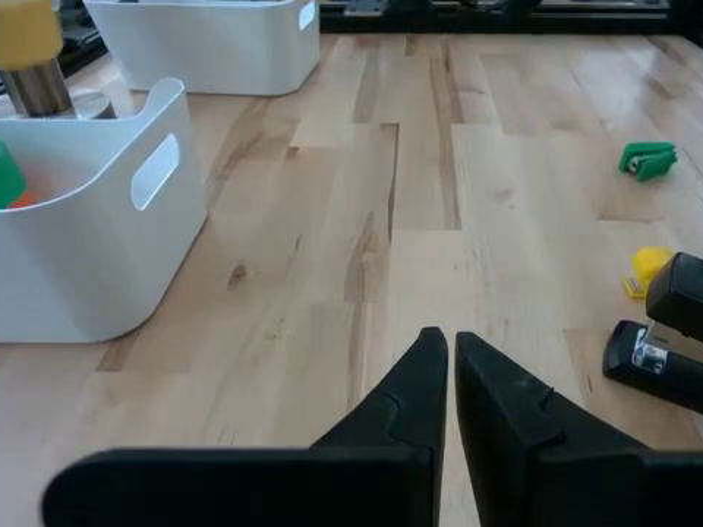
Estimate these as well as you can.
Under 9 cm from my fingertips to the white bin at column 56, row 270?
no
